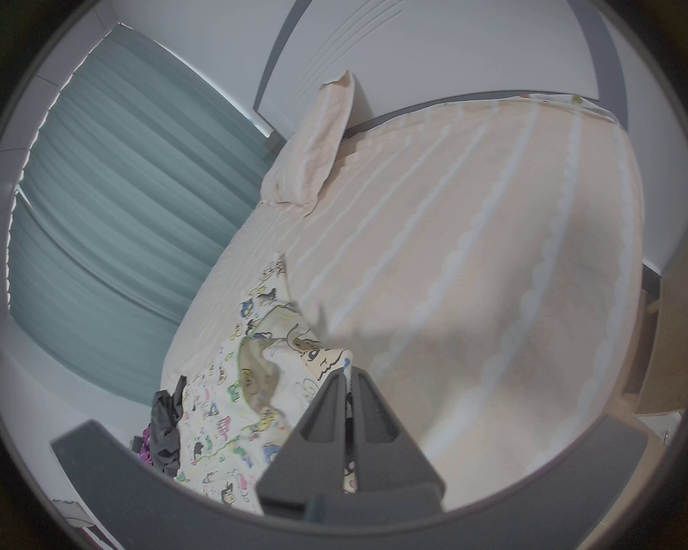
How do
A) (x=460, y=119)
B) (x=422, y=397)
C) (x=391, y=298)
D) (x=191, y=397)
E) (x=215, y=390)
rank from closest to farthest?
(x=422, y=397) < (x=391, y=298) < (x=460, y=119) < (x=215, y=390) < (x=191, y=397)

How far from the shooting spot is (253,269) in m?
0.488

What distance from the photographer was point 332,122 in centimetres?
41.9

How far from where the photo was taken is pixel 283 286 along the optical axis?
321 millimetres

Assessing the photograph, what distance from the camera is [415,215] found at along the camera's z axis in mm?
223

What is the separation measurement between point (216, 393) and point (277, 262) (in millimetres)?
312

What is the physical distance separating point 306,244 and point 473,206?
0.932ft

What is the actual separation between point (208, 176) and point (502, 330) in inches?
67.64

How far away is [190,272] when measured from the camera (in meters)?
1.257

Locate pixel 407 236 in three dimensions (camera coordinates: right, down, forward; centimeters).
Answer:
(7.7, -4.7, 21.5)

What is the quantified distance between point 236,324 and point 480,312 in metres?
0.453

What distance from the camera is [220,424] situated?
24.6 cm

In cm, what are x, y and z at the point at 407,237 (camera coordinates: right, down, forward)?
(7.7, -4.6, 21.5)

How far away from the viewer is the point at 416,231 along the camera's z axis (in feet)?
0.691

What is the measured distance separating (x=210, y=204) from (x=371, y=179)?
1.427m

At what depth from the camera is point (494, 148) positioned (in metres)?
0.188

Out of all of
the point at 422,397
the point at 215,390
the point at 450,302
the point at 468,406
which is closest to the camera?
the point at 468,406

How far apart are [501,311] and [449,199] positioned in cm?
14.9

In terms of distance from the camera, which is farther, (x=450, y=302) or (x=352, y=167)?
(x=352, y=167)

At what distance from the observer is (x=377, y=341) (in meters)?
0.171

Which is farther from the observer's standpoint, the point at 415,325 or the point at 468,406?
the point at 415,325

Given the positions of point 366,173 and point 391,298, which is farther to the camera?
point 366,173

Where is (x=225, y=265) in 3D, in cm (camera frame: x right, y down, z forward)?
(-57.7, -4.7, 80.9)
